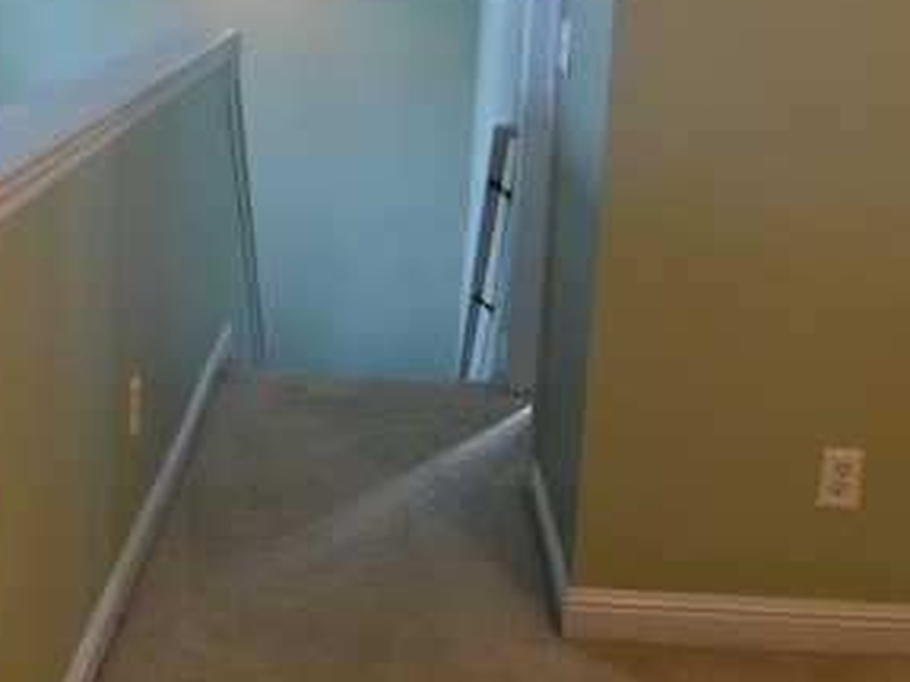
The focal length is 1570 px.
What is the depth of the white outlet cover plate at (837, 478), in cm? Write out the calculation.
Edges: (840, 447), (840, 510)
Real size ~ 11.0 cm
Size in pixels = 510 - 447 = 63 px
Distance from the camera = focal length * real size / size in pixels = 1570 * 11.0 / 63 = 274.1 cm
